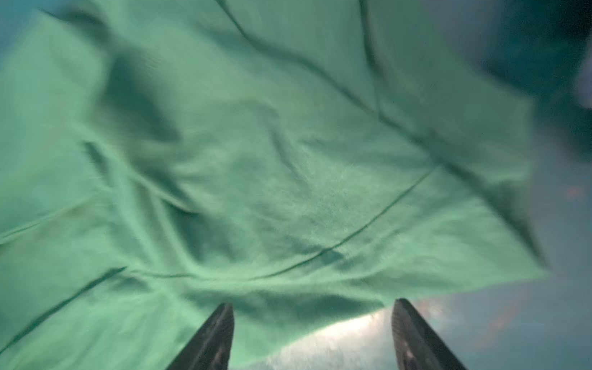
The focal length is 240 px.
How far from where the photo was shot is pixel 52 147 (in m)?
0.187

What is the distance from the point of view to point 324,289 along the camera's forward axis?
17.3 cm

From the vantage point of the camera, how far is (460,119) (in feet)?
0.445

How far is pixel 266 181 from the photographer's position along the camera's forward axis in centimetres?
16.3

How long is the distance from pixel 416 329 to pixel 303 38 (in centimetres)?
14.4

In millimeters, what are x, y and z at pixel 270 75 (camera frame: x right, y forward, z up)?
(-15, 148, 63)

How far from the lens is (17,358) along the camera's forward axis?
259mm

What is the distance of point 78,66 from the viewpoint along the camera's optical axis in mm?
171

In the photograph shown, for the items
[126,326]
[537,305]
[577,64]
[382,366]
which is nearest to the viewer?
[577,64]

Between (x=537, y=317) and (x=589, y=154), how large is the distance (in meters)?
0.098

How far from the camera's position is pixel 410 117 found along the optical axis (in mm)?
140

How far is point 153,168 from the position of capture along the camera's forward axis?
170mm

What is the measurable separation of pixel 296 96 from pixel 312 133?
23 millimetres

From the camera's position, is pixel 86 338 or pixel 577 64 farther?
pixel 86 338

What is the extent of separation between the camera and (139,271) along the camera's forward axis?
19.7cm

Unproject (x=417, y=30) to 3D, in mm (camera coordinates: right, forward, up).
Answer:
(68, 130, 80)

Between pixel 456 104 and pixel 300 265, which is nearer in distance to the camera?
pixel 456 104

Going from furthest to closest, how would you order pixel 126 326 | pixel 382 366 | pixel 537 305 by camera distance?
pixel 126 326 → pixel 382 366 → pixel 537 305

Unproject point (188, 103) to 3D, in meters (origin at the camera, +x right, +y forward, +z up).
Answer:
(-0.070, 0.161, 0.051)

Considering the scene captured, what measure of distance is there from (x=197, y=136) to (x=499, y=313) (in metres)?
0.227

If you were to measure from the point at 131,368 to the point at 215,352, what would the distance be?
0.218 metres

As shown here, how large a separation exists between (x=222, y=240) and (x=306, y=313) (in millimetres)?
78
